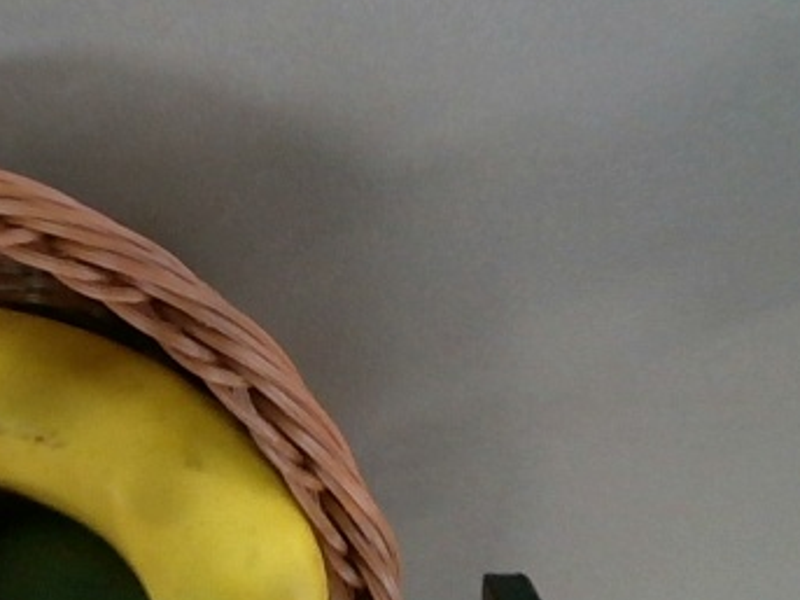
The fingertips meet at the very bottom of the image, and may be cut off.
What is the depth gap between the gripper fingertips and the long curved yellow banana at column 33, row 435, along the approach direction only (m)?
Something like 0.015 meters.
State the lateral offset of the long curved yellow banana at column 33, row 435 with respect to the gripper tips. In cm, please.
About 3.7 centimeters left, I think.
